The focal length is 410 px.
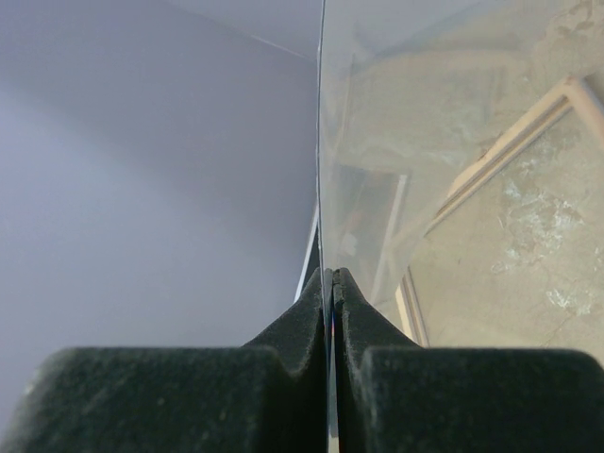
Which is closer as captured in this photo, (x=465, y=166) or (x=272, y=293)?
(x=465, y=166)

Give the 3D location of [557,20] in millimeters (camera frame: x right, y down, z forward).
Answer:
(278, -225, 424)

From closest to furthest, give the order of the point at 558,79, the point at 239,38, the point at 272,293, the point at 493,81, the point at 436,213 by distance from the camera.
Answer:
the point at 558,79, the point at 493,81, the point at 436,213, the point at 239,38, the point at 272,293

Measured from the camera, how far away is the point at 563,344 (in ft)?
1.181

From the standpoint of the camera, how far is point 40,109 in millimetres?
767

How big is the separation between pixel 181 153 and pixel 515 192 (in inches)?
25.55

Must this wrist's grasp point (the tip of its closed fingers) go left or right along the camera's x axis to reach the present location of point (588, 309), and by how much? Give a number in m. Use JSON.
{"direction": "right", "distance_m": 0.247}

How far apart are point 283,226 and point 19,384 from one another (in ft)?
1.937

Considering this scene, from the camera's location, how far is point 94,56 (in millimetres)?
788

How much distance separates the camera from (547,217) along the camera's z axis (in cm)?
39.8

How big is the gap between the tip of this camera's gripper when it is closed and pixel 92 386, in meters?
0.119

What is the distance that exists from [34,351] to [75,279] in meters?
0.152

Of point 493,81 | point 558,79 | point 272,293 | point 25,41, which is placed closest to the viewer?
point 558,79

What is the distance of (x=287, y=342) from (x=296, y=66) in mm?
929

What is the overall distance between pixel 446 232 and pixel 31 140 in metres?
0.729

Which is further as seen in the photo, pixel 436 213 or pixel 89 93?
pixel 89 93

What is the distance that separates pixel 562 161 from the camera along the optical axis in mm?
393

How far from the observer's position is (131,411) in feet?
0.106

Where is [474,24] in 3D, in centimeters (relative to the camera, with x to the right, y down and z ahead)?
(22.1, -25.9, 50.8)

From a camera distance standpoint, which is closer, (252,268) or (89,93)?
(89,93)

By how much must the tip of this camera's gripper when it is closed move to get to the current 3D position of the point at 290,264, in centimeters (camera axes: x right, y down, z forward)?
(-3.7, 7.2, 82.2)

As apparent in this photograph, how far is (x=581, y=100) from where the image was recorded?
384mm

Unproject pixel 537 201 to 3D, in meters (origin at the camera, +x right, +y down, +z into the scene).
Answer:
(0.248, -0.027, 0.411)

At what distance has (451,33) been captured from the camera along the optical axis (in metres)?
0.530

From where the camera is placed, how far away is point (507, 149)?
1.503 feet

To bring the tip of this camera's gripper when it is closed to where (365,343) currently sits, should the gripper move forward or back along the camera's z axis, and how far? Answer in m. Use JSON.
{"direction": "back", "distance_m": 0.070}

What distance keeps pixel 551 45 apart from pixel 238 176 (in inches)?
25.02
